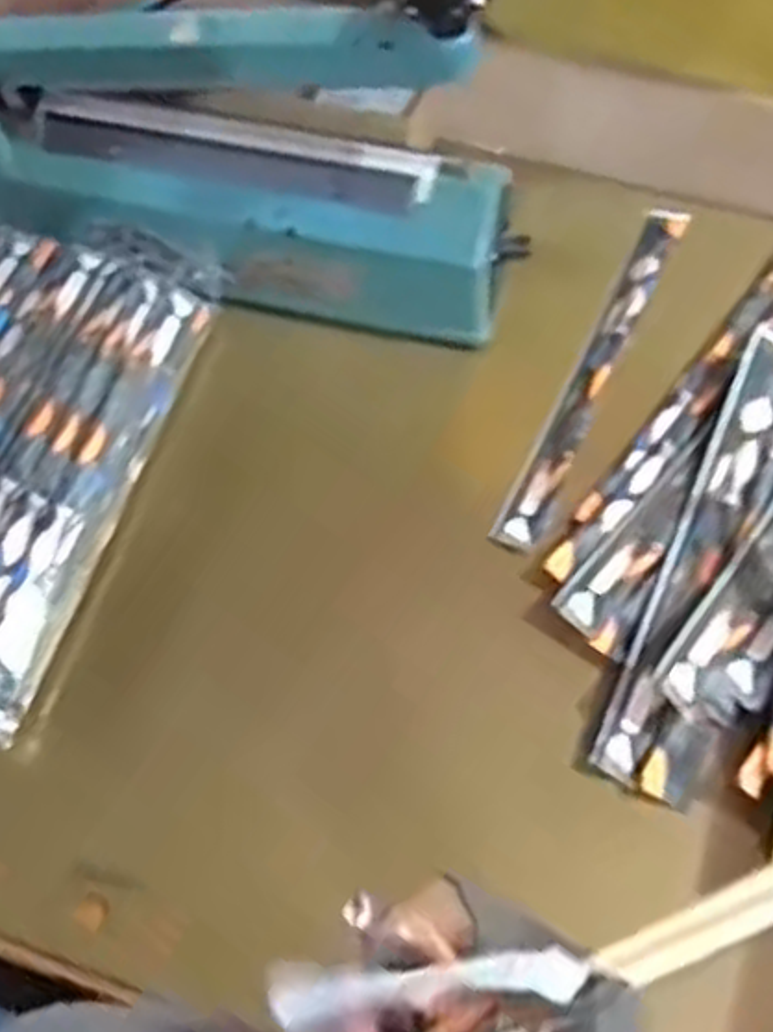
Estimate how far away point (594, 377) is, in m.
0.615
